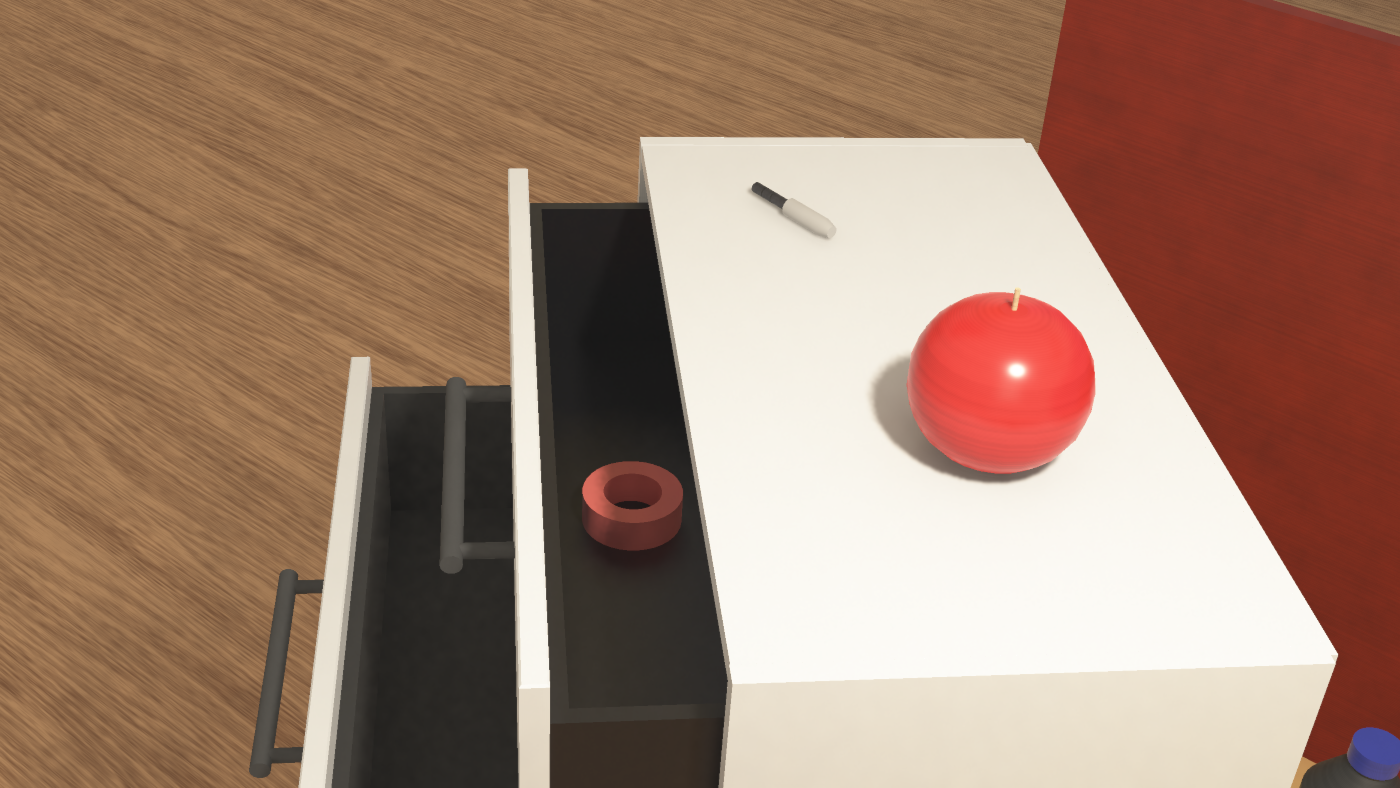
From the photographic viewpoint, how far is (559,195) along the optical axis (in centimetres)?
345.8

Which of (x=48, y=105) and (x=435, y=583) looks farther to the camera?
(x=48, y=105)

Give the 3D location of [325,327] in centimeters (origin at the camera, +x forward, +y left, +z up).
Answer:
(299.4, 67.0, 11.9)

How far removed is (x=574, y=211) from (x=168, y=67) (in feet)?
10.333

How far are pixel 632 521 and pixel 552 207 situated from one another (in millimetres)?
226

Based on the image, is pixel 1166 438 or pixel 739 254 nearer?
pixel 1166 438

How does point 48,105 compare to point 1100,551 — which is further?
point 48,105

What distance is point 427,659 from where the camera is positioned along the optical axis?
101.3cm

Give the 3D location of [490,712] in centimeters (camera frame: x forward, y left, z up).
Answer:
(98.0, 12.3, -18.6)

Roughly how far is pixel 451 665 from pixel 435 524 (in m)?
0.136

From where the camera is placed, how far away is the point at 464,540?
3.635ft

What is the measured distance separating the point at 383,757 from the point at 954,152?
1.621 ft

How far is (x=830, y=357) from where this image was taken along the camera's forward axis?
828 mm

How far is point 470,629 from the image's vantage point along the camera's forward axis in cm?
103.7

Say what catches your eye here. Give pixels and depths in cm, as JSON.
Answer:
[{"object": "plug", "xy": [797, 211], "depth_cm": 93.4}]

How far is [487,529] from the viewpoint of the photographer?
1.119 metres

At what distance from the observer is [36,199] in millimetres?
3324

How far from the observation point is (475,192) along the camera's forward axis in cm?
344.9
